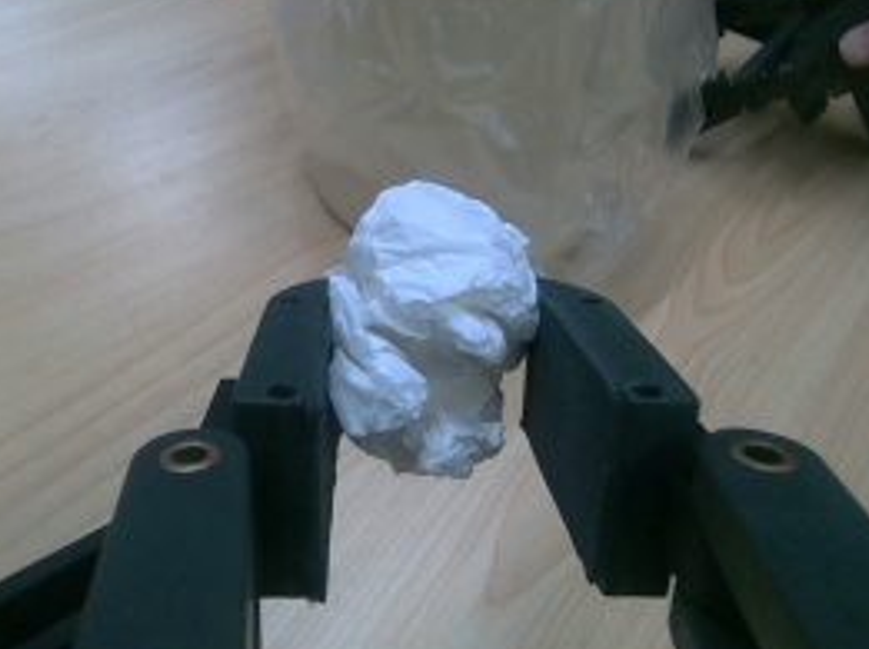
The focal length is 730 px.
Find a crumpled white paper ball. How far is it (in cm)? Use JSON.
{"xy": [427, 321], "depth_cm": 9.3}
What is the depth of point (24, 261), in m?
0.267
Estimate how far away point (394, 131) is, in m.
0.240
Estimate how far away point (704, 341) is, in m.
0.274
